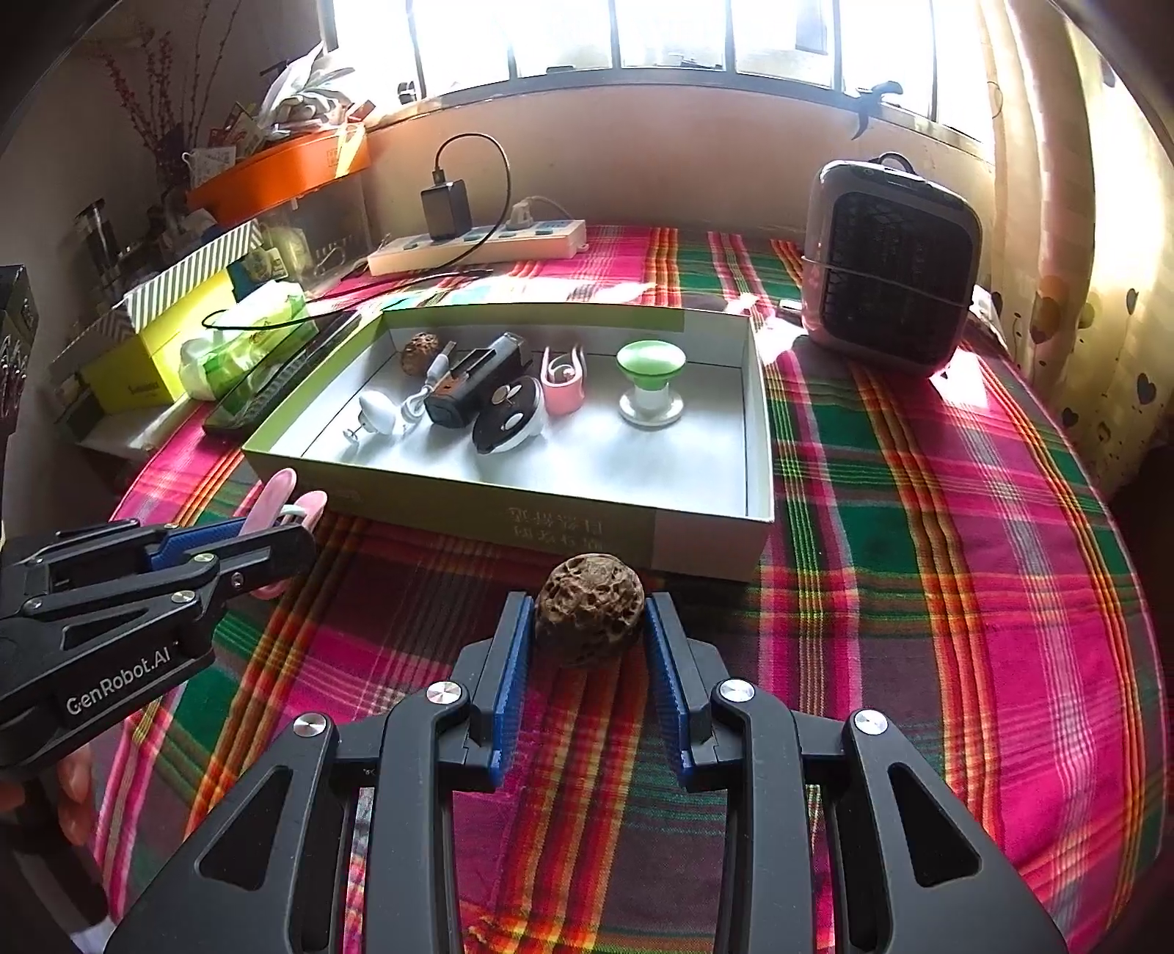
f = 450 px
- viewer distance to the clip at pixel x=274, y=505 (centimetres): 14
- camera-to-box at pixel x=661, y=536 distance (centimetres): 15
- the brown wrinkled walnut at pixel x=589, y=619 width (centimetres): 3
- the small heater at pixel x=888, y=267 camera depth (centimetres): 20
